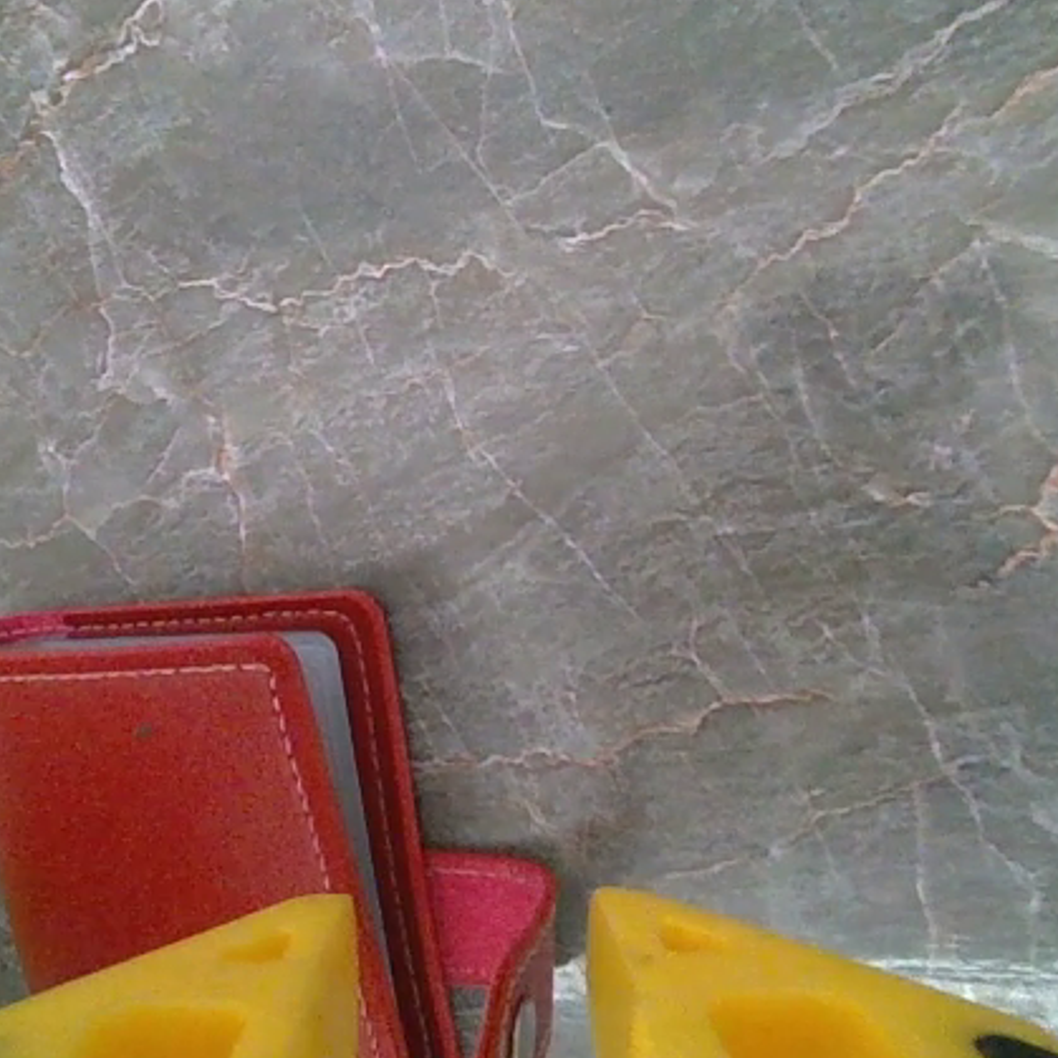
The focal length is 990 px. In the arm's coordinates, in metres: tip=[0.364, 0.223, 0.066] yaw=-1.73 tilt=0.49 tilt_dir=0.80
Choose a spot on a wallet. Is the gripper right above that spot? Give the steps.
Wallet: at (188, 766)
Going straight down, the gripper lands at: (604, 760)
Error right in the picture ≈ -0.051 m
Error up in the picture ≈ 0.001 m
Picture right, in the arm's axes = (cos(yaw), sin(yaw)) = (cos(-1.73), sin(-1.73)) = (-0.159, -0.987)
Picture up, in the arm's axes = (-sin(yaw), cos(yaw)) = (0.987, -0.159)
Move = error right * picture right + error up * picture up = -0.051 * (-0.159, -0.987) + 0.001 * (0.987, -0.159) = (0.009, 0.050) m
New position = tip + move = (0.364, 0.223) + (0.009, 0.050) = (0.373, 0.273) m
Length of the move = sqrt(0.009^2 + 0.050^2) = 0.051 m
Lined up (within 0.02 m)? 0.051 >= 0.02, so no
